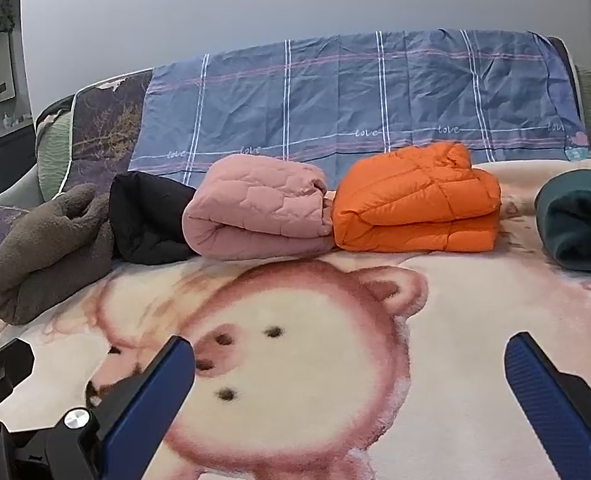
Find the depth of pixel (392, 34).
[A] 107.2 centimetres
[B] 219.4 centimetres
A

Estimate how far from the lens the blue checked sheet at (358, 103) is.
[A] 212.4 centimetres
[B] 108.2 centimetres
B

How far away does pixel (509, 87) sit from the point where this was shot?
[A] 159.4 centimetres
[B] 96.4 centimetres
B

What's the range from the camera to pixel (101, 125)?
[A] 130.5 centimetres
[B] 64.2 centimetres
[C] 31.6 centimetres
[D] 15.5 centimetres
A

